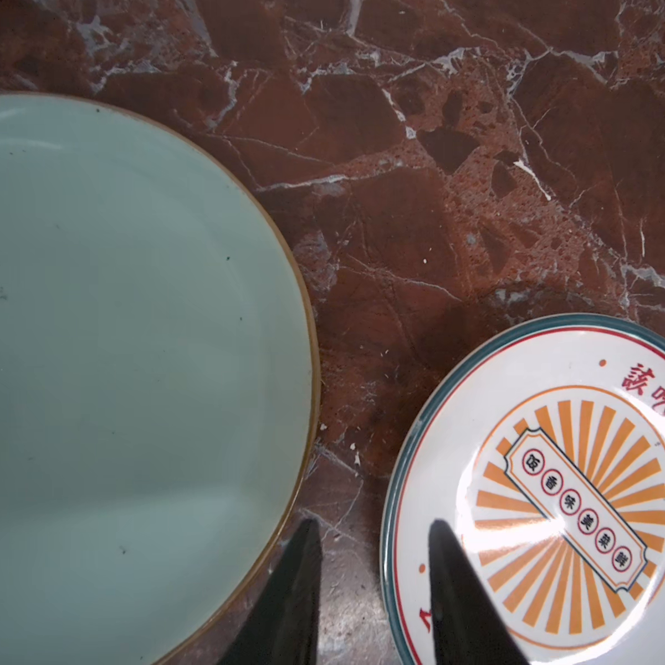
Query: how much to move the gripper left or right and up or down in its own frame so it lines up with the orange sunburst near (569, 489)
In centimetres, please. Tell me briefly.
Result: You'd move 8.8 centimetres to the right and 5.3 centimetres down.
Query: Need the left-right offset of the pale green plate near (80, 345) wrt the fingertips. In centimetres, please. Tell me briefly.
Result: Maybe 11.5 centimetres to the left.
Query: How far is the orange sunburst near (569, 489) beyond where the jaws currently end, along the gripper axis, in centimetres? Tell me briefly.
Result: 6.2 centimetres ahead.
